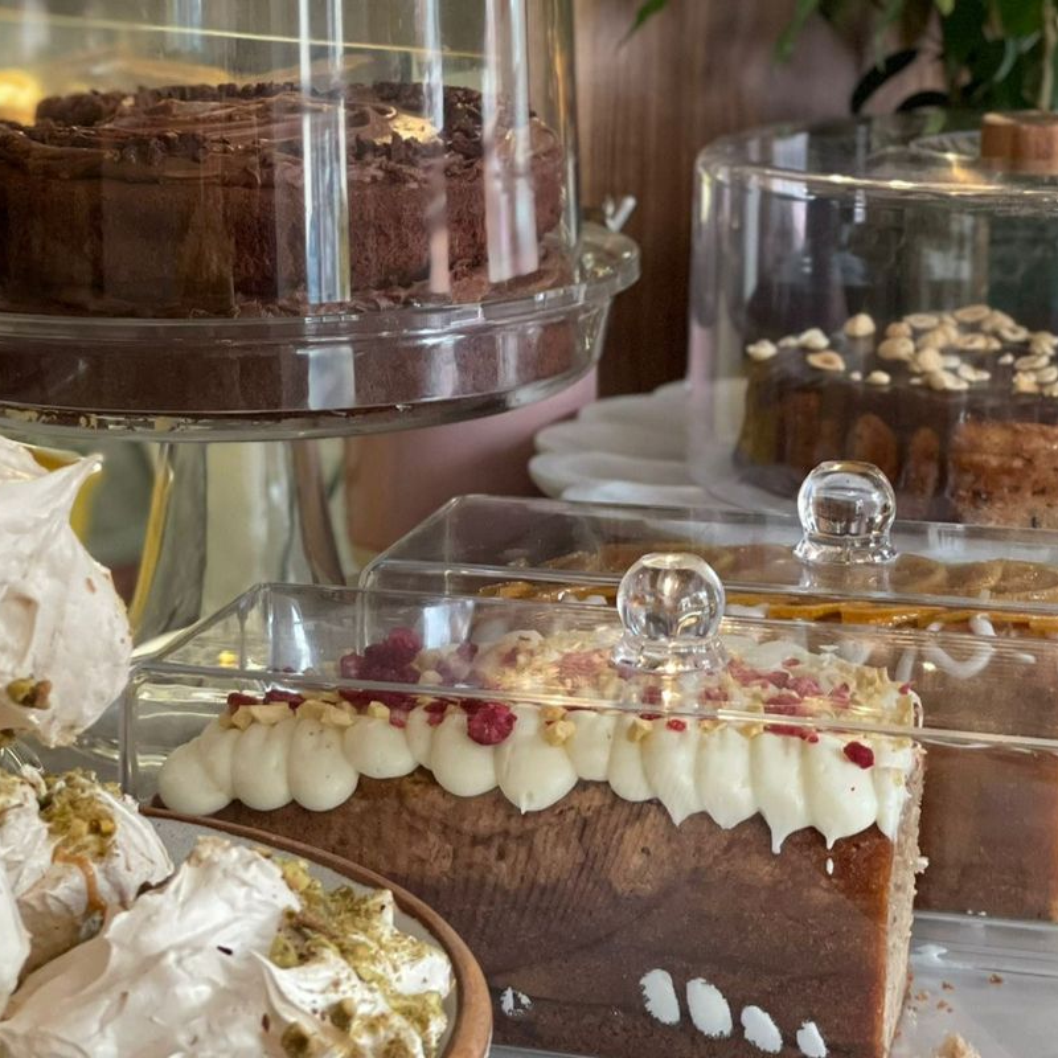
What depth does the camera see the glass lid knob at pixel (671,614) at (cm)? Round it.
100 cm
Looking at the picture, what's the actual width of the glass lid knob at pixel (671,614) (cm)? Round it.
3 cm
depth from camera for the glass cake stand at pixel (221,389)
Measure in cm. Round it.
106 cm
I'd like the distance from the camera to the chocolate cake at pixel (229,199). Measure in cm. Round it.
106 cm
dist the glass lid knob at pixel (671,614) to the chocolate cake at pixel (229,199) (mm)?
212 mm
